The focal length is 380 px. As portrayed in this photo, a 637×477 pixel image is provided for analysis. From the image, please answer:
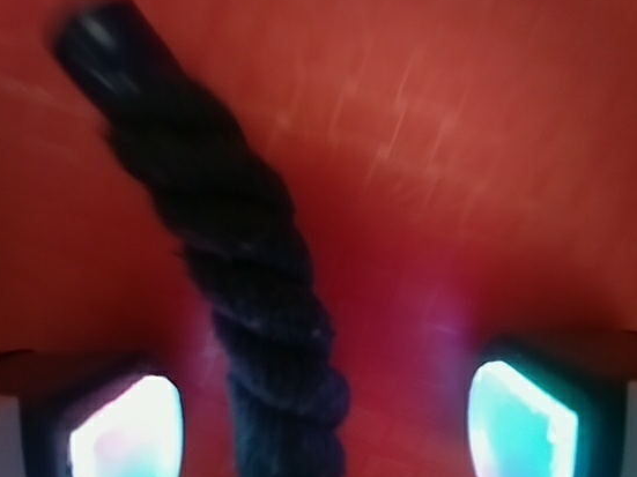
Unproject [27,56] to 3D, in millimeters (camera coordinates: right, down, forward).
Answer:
(-62, -39, 73)

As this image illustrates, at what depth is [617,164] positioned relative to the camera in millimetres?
76

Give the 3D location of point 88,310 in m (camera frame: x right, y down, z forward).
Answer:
(-0.052, 0.016, 0.083)

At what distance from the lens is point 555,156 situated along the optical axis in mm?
76

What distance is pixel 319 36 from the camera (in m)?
0.072

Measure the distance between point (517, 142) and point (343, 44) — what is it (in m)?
0.039

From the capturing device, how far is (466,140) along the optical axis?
0.075 metres

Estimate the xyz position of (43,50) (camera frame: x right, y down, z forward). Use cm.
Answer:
(-5.7, -4.0, 7.3)

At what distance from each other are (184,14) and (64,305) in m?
0.068

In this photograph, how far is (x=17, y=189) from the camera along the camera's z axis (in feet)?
0.256

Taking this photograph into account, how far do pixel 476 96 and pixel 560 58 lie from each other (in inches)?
0.73

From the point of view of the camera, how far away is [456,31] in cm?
7.2

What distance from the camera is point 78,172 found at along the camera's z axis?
0.077 meters

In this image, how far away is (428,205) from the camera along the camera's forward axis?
7.8 cm

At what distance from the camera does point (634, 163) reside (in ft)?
0.249

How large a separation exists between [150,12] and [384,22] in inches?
1.80

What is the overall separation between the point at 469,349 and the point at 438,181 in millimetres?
37

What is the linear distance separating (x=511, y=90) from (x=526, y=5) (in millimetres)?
17
